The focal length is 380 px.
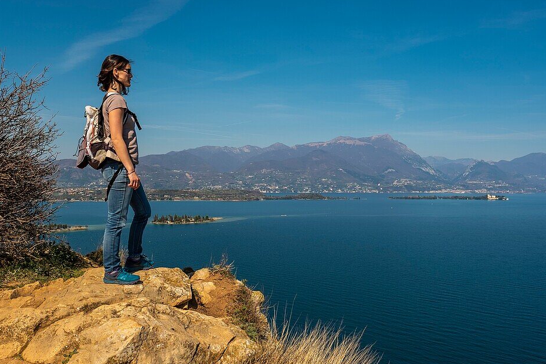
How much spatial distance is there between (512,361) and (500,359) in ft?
2.14

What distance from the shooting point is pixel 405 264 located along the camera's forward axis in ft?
159

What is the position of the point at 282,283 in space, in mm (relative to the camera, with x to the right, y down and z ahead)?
(984, 10214, 37922)

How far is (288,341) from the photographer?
21.3 ft

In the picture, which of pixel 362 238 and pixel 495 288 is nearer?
pixel 495 288

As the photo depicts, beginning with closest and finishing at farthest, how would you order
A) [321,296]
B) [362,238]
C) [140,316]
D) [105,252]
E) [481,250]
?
[140,316]
[105,252]
[321,296]
[481,250]
[362,238]

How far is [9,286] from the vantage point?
5.45 m

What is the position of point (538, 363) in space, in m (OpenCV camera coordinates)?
(15.93, 10.96, 22.96)

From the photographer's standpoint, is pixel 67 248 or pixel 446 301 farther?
pixel 446 301

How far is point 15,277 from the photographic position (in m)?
5.95

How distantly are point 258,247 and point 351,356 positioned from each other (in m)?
53.4

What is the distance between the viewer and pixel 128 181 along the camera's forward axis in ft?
16.4

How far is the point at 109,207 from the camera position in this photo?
486 cm

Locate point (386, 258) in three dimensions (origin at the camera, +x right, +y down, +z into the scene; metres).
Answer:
(15.50, 10.53, 52.02)

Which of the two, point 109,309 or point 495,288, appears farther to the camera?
point 495,288

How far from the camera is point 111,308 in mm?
4437

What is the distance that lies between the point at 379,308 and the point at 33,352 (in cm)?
3083

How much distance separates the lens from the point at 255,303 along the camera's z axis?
22.0 feet

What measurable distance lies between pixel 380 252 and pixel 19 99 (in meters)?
54.5

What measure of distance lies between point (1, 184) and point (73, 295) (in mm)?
3611

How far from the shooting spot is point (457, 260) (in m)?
50.9

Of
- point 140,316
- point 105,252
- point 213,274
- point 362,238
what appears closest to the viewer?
point 140,316

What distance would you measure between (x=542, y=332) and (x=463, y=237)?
48.3 metres
